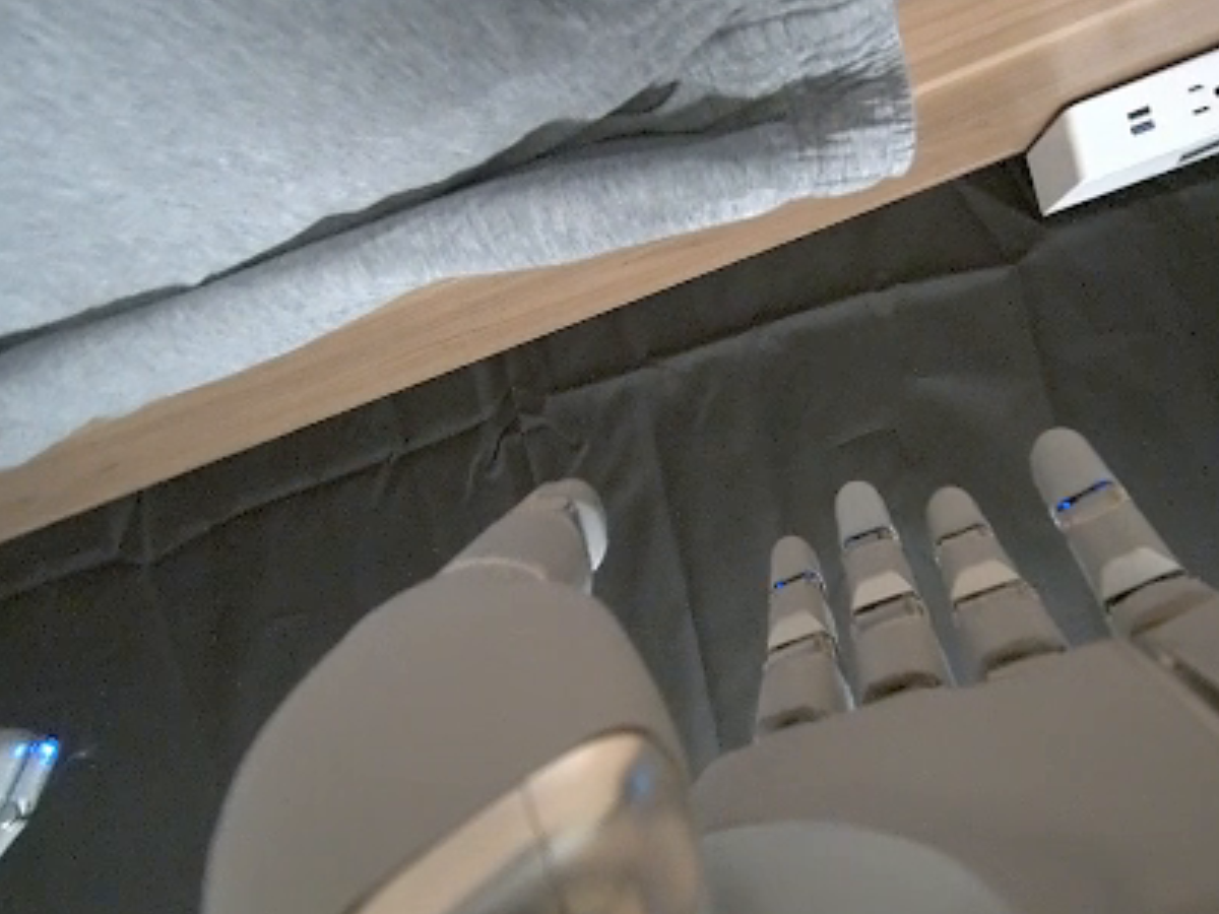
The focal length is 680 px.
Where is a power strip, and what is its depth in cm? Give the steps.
Location: (1202, 108)
Opposite edges: (1157, 74), (1190, 159)
Size in pixels = √((1190 − 1157)² + (159 − 74)²) = 91 px
Real size ≈ 5.3 cm
Depth = focal length × real size / size in pixels = 680 × 5.3 / 91 = 39.6 cm
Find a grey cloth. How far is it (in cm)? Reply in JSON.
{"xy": [44, 132], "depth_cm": 16.7}
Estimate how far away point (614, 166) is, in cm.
22.1
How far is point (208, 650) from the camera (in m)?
0.624
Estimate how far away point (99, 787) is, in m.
0.663
